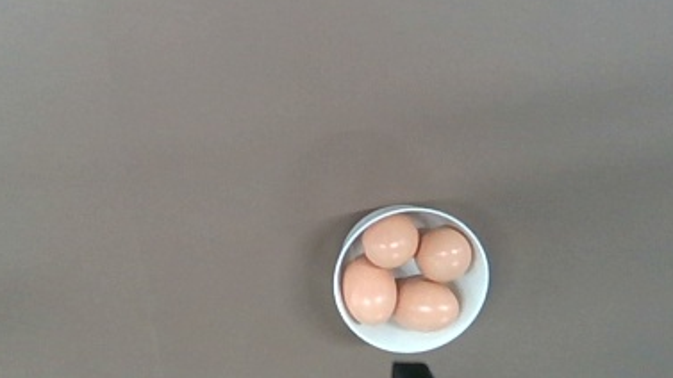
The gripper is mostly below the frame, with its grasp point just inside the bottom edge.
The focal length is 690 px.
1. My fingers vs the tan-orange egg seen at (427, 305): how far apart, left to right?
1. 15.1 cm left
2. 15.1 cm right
2. 15.1 cm right
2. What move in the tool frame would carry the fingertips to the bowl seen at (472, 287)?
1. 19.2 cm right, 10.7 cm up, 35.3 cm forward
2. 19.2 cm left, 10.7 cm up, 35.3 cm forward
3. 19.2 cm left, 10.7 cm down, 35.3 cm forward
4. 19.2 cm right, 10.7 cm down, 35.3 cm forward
4. 19.2 cm right, 10.7 cm down, 35.3 cm forward
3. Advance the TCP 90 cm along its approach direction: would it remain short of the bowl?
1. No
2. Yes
1. No
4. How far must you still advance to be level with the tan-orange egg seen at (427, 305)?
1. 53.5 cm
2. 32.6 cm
2. 32.6 cm
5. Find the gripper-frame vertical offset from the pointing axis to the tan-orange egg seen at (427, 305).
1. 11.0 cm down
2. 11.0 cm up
1. 11.0 cm down
